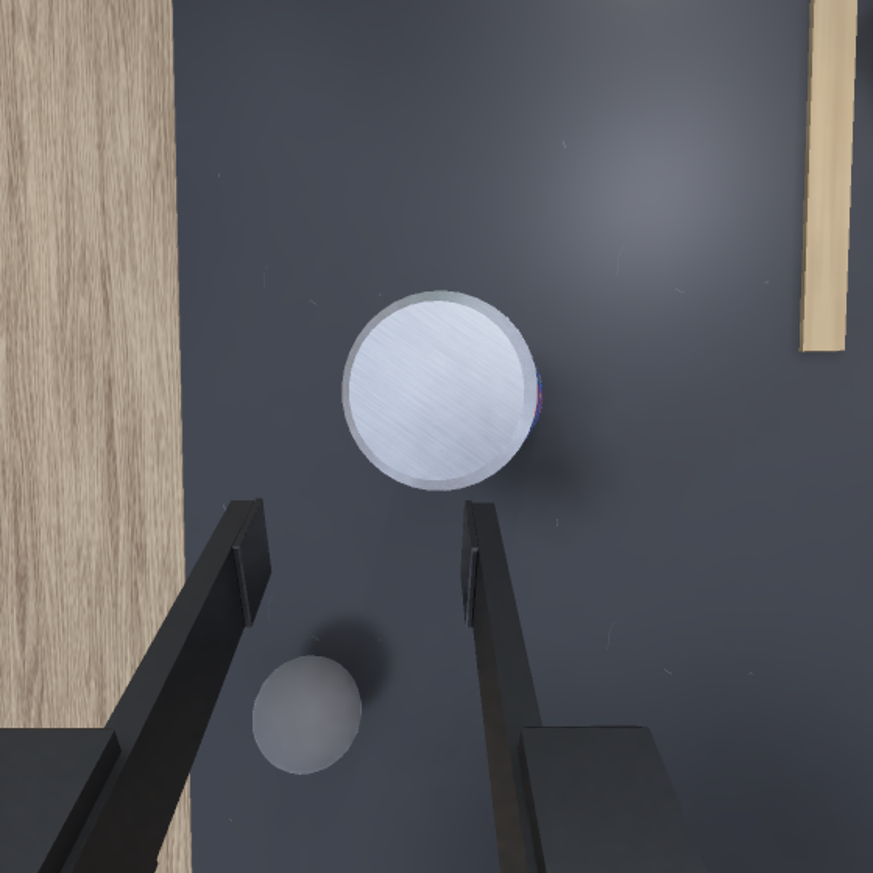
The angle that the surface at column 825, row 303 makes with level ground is 0 deg.
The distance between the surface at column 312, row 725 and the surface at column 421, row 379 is 193 millimetres.
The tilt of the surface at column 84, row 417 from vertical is 90 deg.
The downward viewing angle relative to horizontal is 78 deg.
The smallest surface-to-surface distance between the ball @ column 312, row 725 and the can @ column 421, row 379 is 129 millimetres.
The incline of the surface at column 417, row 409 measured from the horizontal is 0 deg.
